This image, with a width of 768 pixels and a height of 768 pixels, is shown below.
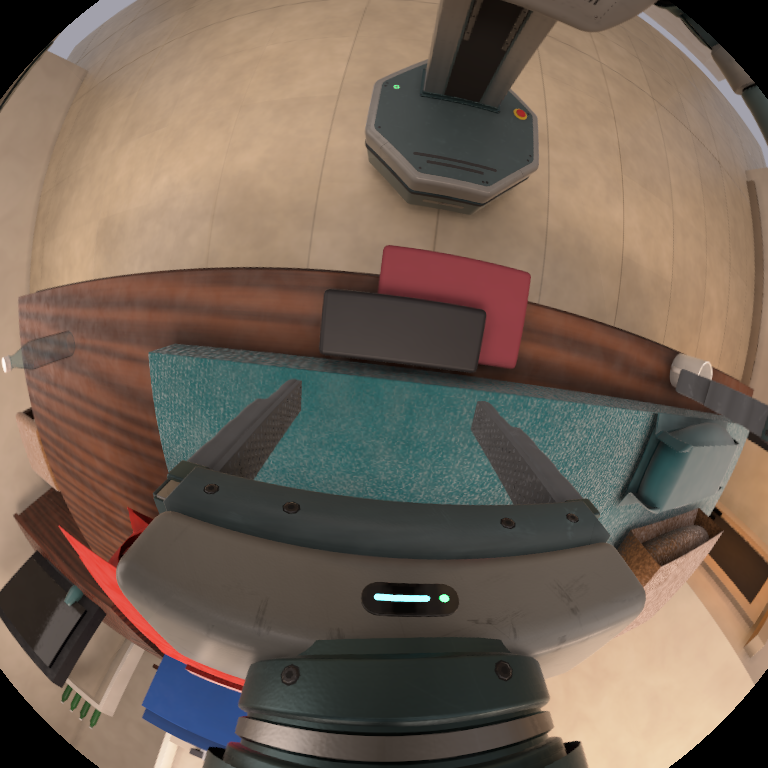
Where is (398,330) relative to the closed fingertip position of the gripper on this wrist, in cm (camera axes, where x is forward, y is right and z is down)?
(16.0, 1.5, -8.5)

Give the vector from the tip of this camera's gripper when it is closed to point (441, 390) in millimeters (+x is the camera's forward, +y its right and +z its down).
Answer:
(159, 71, -8)

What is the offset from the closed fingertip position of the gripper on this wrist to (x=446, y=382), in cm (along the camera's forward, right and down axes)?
(17.5, 8.1, -1.8)

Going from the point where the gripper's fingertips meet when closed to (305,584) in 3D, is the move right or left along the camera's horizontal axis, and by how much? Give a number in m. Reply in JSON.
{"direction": "left", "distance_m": 0.019}

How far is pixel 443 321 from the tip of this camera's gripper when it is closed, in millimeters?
198

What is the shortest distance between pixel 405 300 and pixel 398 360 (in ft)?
0.260

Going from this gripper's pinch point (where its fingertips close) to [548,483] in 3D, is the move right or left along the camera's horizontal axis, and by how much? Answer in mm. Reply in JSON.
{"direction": "right", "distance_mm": 68}

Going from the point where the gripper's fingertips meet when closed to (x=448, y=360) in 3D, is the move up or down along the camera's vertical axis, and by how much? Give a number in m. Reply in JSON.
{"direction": "up", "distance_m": 0.047}

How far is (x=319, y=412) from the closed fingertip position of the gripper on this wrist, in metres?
0.193

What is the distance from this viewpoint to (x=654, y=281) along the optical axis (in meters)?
0.932

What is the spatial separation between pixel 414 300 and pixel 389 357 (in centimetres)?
8.1

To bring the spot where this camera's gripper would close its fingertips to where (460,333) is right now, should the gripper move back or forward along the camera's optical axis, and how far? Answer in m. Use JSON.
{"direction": "forward", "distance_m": 0.160}

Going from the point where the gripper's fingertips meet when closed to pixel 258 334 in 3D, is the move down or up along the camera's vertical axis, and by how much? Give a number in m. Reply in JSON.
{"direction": "up", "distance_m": 0.094}

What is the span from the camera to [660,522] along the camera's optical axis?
1.496 feet

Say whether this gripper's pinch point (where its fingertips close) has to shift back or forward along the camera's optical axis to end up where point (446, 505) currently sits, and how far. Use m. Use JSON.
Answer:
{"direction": "back", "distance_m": 0.132}

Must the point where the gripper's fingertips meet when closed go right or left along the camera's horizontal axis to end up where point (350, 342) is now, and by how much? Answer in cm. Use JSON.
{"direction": "left", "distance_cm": 4.7}

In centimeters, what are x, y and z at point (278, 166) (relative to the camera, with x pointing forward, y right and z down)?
(84.5, -41.1, -84.7)

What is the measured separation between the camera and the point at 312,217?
916mm

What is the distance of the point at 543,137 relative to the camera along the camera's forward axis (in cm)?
77.3

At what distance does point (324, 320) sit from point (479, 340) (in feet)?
0.681
